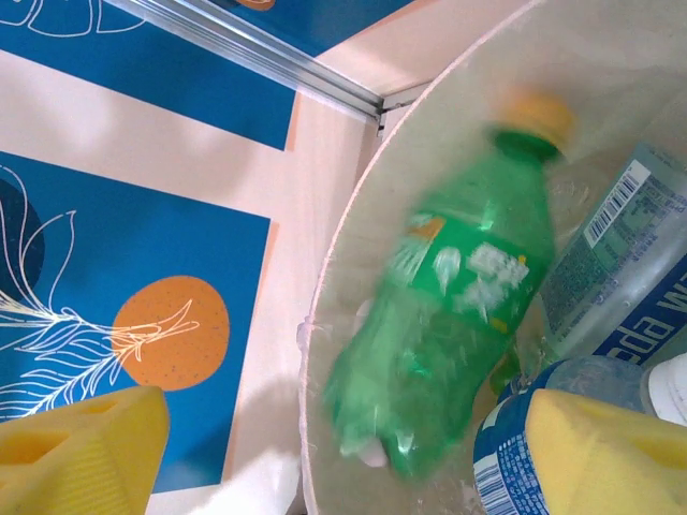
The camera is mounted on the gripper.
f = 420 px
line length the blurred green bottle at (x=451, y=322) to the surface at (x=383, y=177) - 73 mm
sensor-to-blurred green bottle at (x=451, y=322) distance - 184 mm
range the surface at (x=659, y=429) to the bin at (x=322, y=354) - 154 mm
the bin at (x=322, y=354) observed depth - 211 mm
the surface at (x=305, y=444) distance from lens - 197 mm
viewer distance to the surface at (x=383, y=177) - 199 mm
